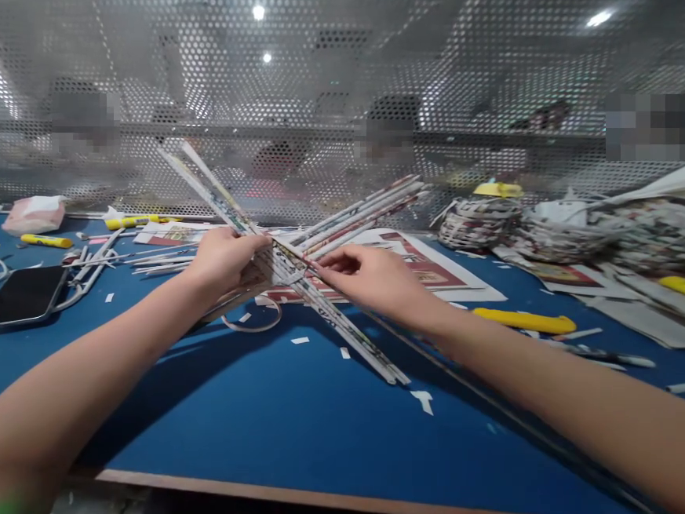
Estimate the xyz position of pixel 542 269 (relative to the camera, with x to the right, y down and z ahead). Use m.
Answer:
(0.373, 0.037, 0.671)

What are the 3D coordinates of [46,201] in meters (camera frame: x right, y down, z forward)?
(-0.638, -0.170, 0.391)

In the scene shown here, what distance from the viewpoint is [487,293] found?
53.3cm

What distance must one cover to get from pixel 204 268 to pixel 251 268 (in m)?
0.075

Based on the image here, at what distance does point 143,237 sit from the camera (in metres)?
0.454

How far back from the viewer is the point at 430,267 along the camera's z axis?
580mm

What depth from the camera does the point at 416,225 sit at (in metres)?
0.837

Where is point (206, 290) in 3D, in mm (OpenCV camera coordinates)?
(-112, 38, 192)

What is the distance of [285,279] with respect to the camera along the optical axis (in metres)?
0.268

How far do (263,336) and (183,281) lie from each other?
168mm

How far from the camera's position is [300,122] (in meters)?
4.253

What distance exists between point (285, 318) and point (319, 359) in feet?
0.272

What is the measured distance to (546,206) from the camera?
708 millimetres

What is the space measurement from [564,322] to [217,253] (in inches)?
19.64

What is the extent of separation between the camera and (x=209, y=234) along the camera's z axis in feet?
0.756

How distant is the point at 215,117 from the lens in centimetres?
329.4
